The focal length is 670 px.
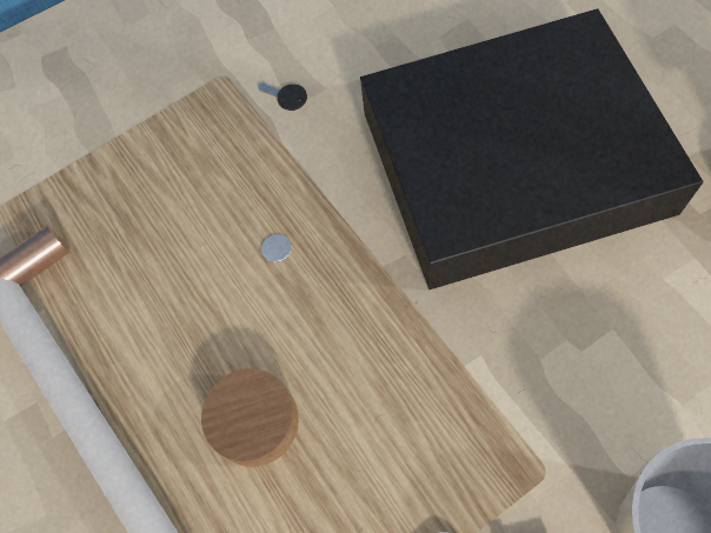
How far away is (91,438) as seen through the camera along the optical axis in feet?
1.423

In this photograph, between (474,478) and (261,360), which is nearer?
(474,478)

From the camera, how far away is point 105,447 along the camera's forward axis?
0.432 m

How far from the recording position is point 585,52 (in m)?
0.503

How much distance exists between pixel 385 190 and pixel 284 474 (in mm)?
226

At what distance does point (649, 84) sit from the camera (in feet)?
1.784

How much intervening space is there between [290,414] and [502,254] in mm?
181

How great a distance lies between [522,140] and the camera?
18.73 inches

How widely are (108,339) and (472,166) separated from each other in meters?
0.292

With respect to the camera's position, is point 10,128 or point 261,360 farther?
point 10,128

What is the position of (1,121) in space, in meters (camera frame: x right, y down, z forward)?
(-0.310, -0.127, 0.585)

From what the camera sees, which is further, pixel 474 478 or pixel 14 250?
pixel 14 250

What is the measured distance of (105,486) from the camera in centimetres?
42.2

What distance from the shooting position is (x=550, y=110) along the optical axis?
48.5 cm

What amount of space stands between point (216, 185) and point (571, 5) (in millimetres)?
345

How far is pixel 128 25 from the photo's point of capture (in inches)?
24.42

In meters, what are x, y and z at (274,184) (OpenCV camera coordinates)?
(-0.064, -0.066, 0.533)
